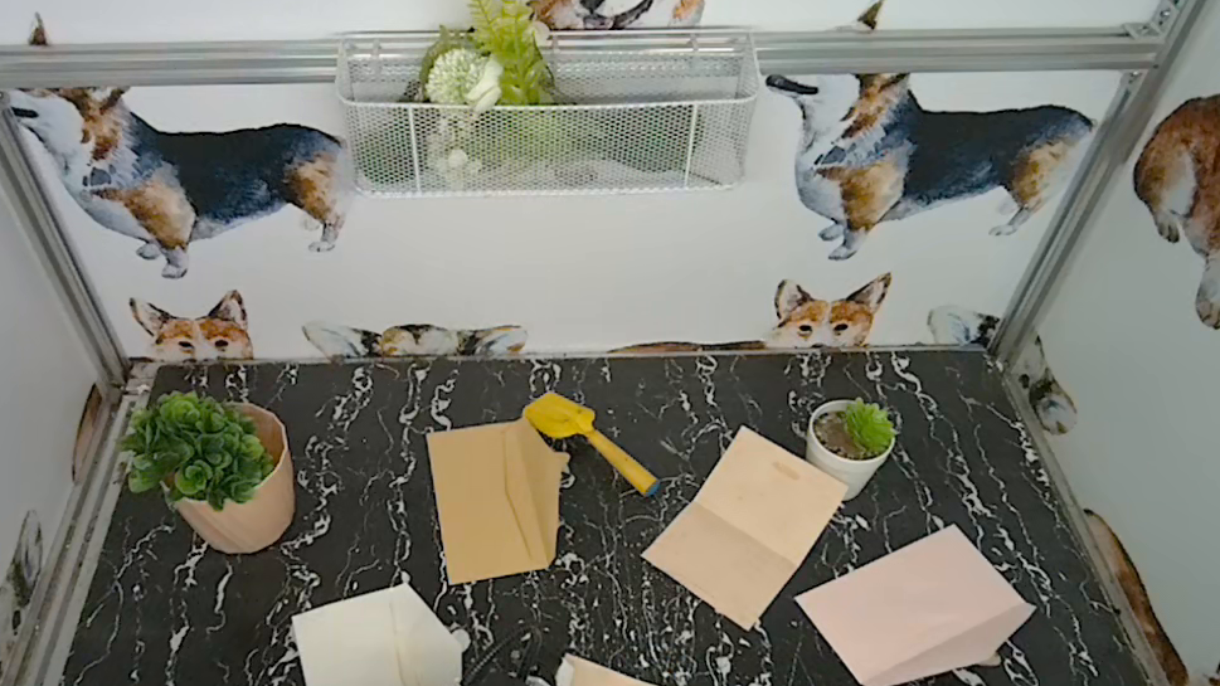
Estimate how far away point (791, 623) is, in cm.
99.2
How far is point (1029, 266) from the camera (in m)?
1.183
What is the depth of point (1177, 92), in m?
0.960
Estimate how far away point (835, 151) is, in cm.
106.3
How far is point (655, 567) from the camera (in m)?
1.036
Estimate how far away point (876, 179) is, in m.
1.092
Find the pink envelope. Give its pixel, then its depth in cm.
(937, 606), 101.2 cm
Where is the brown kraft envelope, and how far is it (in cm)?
(499, 486), 110.5 cm
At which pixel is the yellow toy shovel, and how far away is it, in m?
(562, 418), 1.151 m
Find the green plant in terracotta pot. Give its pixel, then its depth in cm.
(229, 467), 92.9 cm
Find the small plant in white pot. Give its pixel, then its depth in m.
(854, 437), 1.027 m
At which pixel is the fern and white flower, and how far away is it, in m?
(481, 67), 0.834 m
